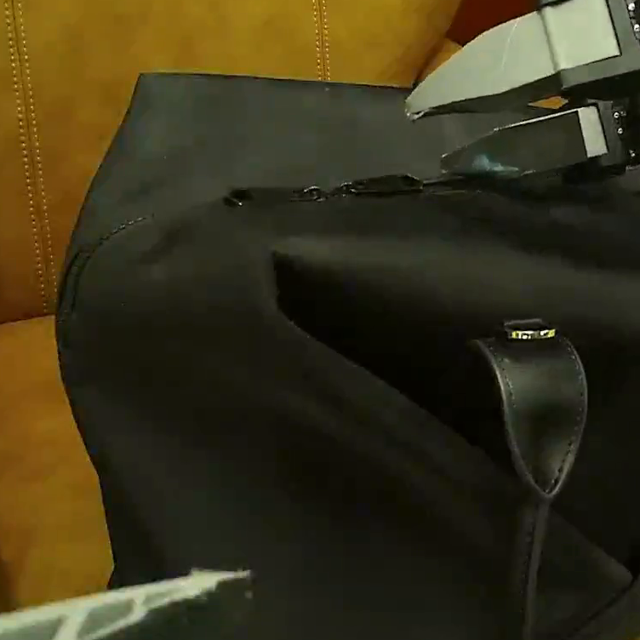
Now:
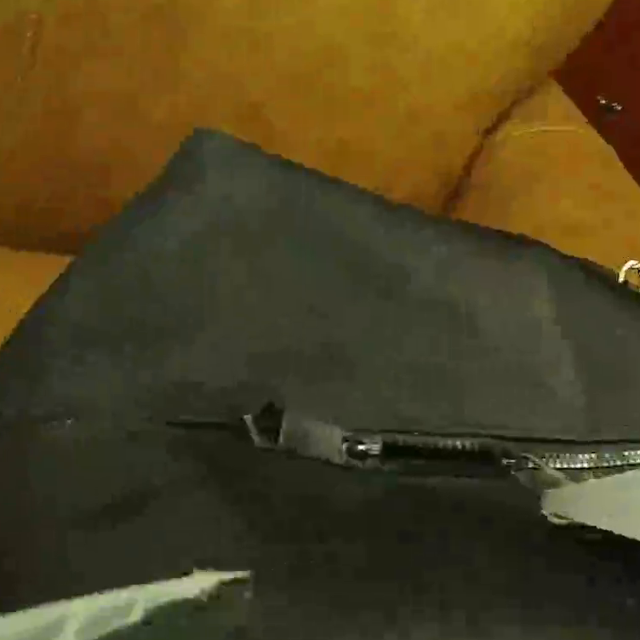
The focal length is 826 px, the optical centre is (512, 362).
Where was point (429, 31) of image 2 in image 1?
[324, 30]
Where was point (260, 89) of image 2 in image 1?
hidden
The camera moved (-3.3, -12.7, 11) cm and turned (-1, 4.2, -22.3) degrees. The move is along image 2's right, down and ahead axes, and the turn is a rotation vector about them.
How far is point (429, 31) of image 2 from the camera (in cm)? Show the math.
In image 1: (324, 30)
Lens distortion: too large to triangulate
Depth by eye ≈ 67.8 cm
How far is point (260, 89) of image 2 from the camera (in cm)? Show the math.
In image 1: hidden, so can't triangulate
Depth by eye ≈ 60.9 cm
